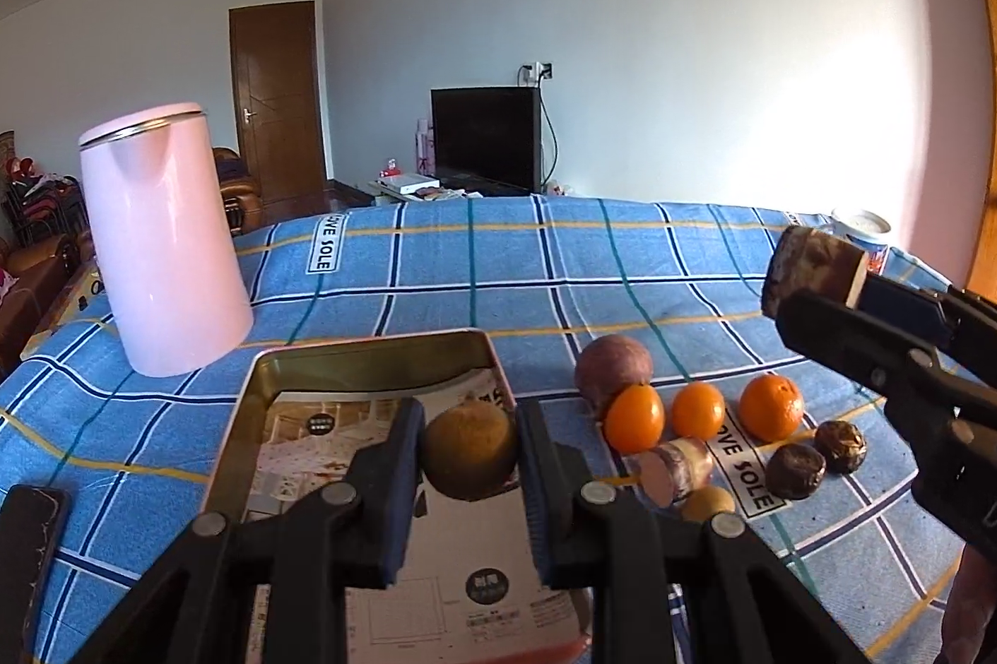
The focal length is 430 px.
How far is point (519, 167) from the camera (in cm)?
171.4
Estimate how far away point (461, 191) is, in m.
2.02
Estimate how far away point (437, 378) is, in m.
0.29
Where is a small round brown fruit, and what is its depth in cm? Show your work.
Location: (470, 448)
Endpoints: (424, 474), (514, 429)
Size in pixels = √((514 - 424)² + (474 - 429)²) = 101 px
True size ≈ 2.5 cm
Depth = focal length × true size / size in pixels = 430 × 2.5 / 101 = 10.6 cm
